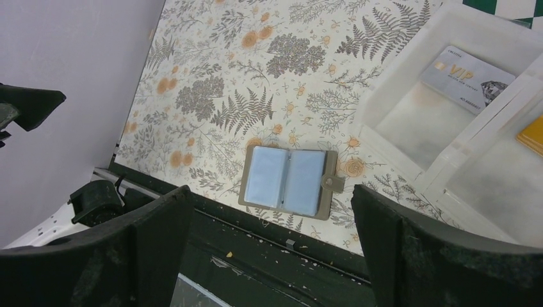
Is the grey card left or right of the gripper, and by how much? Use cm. right: 23.1 centimetres
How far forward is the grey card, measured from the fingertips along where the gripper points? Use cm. 20.9 centimetres
